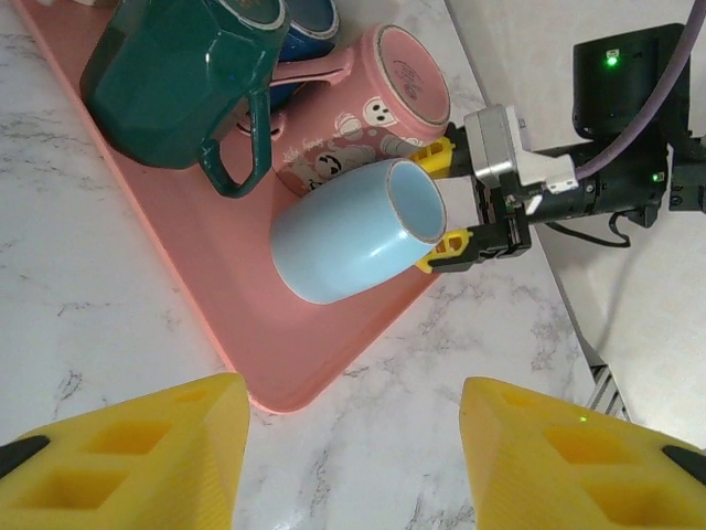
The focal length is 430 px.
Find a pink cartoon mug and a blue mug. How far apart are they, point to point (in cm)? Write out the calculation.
Pink cartoon mug: pixel (364, 110), depth ~ 26.5 cm
Blue mug: pixel (353, 232), depth ~ 26.7 cm
Difference across the image ~ 7.5 cm
Depth difference = 26.7 - 26.5 = 0.2 cm
Total distance = sqrt(difference across the image**2 + depth difference**2) = sqrt(7.5**2 + 0.2**2) = 7.5 cm
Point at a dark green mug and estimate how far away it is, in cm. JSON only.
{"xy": [177, 77], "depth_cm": 20.7}
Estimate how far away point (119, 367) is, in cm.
22.3
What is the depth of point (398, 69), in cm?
27.6
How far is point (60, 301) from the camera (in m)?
0.213
